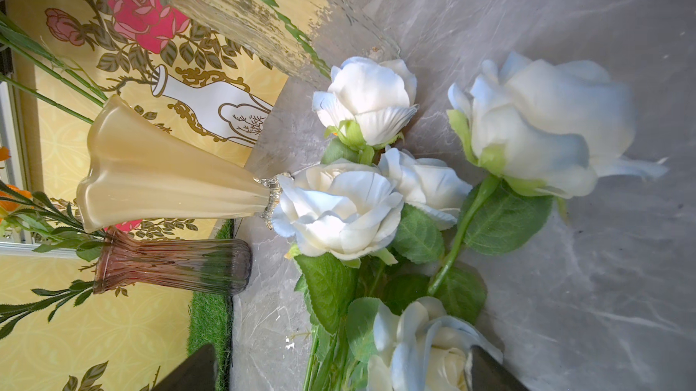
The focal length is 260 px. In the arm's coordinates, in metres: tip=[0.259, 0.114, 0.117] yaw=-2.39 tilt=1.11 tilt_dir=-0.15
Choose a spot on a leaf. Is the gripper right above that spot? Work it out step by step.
Leaf: at (418, 239)
Going straight down, the gripper lands at: (459, 339)
Error right in the picture ~ -0.020 m
Error up in the picture ~ 0.057 m
Picture right, in the arm's axes = (cos(yaw), sin(yaw)) = (cos(-2.39), sin(-2.39)) = (-0.731, -0.683)
Picture up, in the arm's axes = (-sin(yaw), cos(yaw)) = (0.683, -0.731)
Move = error right * picture right + error up * picture up = -0.020 * (-0.731, -0.683) + 0.057 * (0.683, -0.731) = (0.054, -0.028) m
Goal = tip + move = (0.259, 0.114) + (0.054, -0.028) = (0.313, 0.086) m
Length of the move = sqrt(0.054**2 + (-0.028)**2) = 0.061 m
Lined up (within 0.02 m)? 0.061 >= 0.02, so no
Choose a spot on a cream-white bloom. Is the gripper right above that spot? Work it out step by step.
Cream-white bloom: at (551, 118)
Going straight down, the gripper lands at: (459, 339)
Error right in the picture ~ 0.066 m
Error up in the picture ~ 0.089 m
Picture right, in the arm's axes = (cos(yaw), sin(yaw)) = (cos(-2.39), sin(-2.39)) = (-0.731, -0.683)
Picture up, in the arm's axes = (-sin(yaw), cos(yaw)) = (0.683, -0.731)
Move = error right * picture right + error up * picture up = 0.066 * (-0.731, -0.683) + 0.089 * (0.683, -0.731) = (0.013, -0.110) m
Goal = tip + move = (0.259, 0.114) + (0.013, -0.110) = (0.272, 0.004) m
Length of the move = sqrt(0.013**2 + (-0.110)**2) = 0.111 m
Lined up (within 0.02 m)? 0.111 >= 0.02, so no
